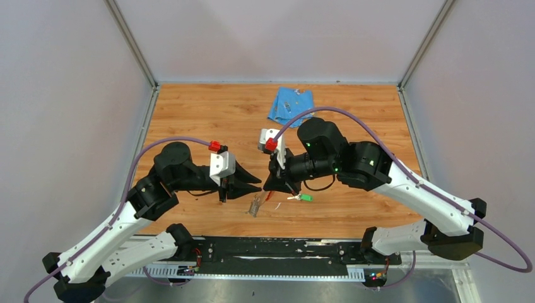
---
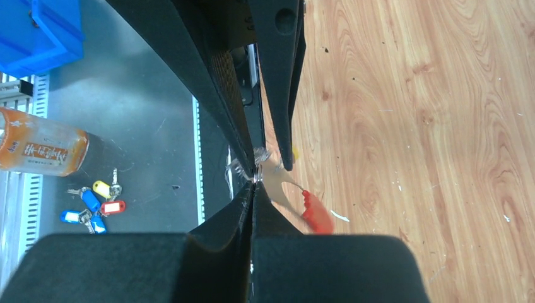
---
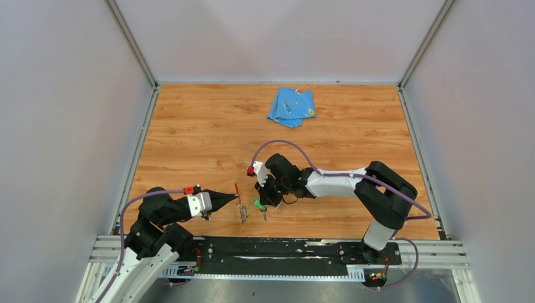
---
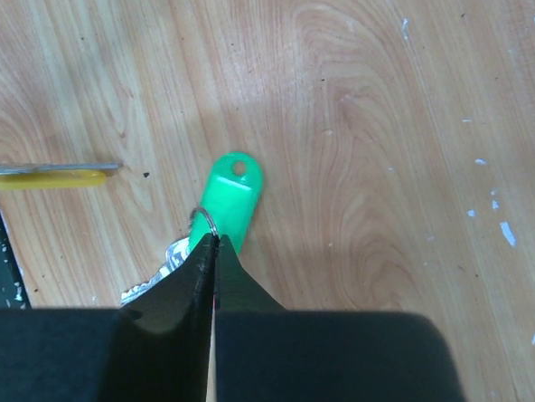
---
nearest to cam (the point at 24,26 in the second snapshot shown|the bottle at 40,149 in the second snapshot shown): the bottle at 40,149 in the second snapshot shown
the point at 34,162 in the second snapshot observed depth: 44.7 cm
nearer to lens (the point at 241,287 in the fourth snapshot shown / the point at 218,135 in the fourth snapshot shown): the point at 241,287 in the fourth snapshot shown
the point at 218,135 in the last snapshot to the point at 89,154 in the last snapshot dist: 6.2 cm
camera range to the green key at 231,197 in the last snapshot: 15.2 cm
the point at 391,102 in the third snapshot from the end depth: 46.3 cm
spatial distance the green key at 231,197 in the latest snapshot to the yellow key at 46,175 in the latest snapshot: 7.2 cm
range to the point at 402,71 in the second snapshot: 47.0 cm
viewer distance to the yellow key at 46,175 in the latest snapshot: 14.1 cm
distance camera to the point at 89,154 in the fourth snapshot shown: 16.9 cm
